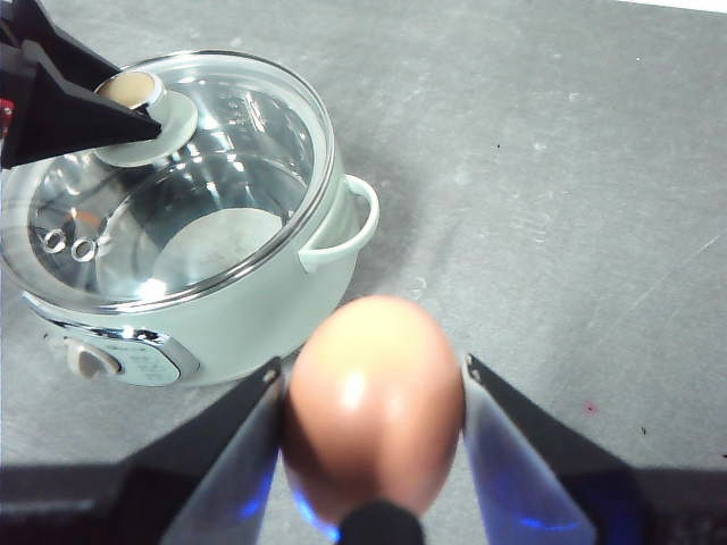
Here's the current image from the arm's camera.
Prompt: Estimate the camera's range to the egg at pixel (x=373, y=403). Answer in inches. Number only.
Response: 4.0

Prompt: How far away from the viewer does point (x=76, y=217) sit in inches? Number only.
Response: 16.3

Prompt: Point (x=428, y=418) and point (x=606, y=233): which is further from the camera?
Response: point (x=606, y=233)

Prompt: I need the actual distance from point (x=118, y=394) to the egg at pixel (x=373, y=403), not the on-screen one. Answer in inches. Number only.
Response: 14.8

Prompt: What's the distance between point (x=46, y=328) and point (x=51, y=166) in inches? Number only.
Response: 5.8

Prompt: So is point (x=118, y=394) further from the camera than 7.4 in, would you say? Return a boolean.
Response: true

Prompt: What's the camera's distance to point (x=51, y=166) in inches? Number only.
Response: 15.4

